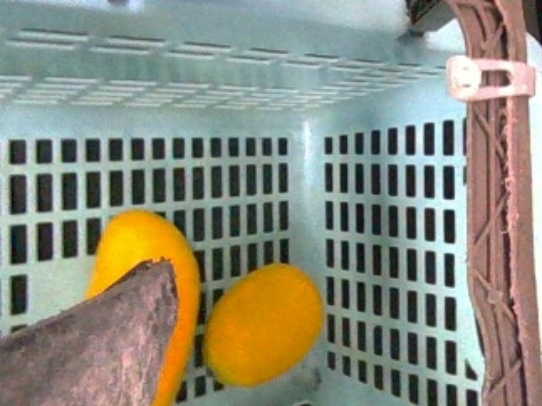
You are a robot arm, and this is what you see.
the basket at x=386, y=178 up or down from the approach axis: down
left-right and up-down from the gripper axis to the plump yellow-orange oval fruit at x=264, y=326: left by 3.3 inches; down by 10.6 inches
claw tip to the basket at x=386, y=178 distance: 13.5 inches
